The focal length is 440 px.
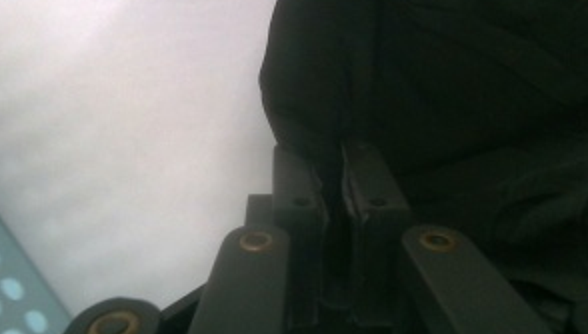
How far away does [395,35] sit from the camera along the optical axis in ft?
0.563

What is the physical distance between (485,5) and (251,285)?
0.547 ft

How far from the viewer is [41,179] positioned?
178 millimetres

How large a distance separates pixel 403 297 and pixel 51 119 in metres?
0.162

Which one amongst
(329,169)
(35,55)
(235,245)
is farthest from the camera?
(35,55)

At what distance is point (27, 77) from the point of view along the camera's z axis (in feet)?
0.569

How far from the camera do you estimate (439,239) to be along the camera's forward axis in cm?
7.6

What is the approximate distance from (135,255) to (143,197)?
0.025 m

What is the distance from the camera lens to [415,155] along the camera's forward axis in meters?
0.176

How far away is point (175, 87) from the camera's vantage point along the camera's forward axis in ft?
0.596

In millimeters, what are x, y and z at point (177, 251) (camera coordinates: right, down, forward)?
(-51, 36, 189)

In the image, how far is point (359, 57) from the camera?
0.154m

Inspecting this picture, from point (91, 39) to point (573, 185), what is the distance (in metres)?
0.210

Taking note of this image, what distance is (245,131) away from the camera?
7.37 inches

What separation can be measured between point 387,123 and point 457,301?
0.391ft

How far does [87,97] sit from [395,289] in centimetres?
15.1

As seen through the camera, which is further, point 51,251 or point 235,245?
point 51,251

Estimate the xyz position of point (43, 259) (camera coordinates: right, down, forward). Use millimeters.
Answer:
(-107, 39, 182)

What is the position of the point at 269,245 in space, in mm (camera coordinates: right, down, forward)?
(-4, 13, 73)

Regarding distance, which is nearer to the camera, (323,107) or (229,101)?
(323,107)

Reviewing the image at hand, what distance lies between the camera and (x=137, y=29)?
0.581 feet

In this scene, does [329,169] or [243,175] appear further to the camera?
[243,175]

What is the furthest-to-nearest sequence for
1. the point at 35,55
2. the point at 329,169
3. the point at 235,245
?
the point at 35,55 > the point at 329,169 > the point at 235,245
